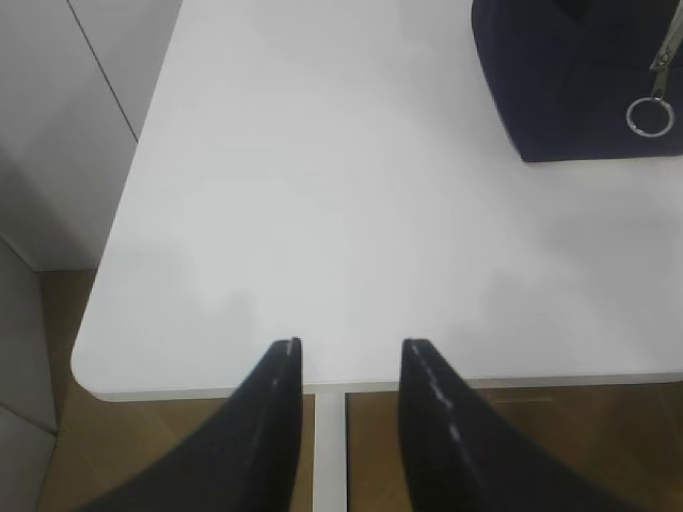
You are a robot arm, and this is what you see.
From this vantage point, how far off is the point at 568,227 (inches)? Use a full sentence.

The depth at the point at 568,227 is 15 inches.

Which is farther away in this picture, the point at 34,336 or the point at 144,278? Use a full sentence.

Of the point at 34,336 and the point at 144,278, the camera is farther from the point at 34,336.

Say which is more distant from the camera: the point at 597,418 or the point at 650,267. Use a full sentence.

Of the point at 597,418 and the point at 650,267, the one sitting further away is the point at 597,418.

